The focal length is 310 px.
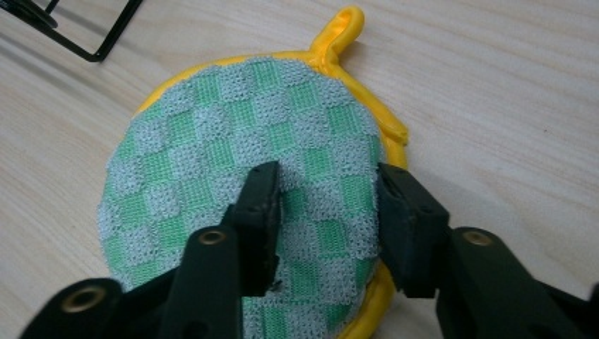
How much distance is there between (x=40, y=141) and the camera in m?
0.163

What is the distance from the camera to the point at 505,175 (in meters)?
0.116

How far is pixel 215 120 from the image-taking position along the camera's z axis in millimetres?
109

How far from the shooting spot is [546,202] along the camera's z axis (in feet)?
0.366

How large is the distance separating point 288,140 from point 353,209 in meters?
0.027

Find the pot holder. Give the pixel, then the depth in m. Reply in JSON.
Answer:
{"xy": [233, 149], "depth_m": 0.107}

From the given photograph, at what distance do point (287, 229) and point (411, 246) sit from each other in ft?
0.115

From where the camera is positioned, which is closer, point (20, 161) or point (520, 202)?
point (520, 202)

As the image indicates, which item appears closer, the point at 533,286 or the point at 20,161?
the point at 533,286

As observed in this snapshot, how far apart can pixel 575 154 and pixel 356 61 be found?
3.59 inches

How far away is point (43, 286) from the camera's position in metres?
0.145

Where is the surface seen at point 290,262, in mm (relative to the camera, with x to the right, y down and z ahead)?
(-3, 27, 90)

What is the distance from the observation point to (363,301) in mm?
107

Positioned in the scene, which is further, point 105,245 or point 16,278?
point 16,278

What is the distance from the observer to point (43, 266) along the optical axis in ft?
0.483

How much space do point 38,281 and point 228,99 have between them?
0.431 ft

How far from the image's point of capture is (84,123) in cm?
16.0

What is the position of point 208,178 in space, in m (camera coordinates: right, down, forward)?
(-0.031, 0.003, 0.105)
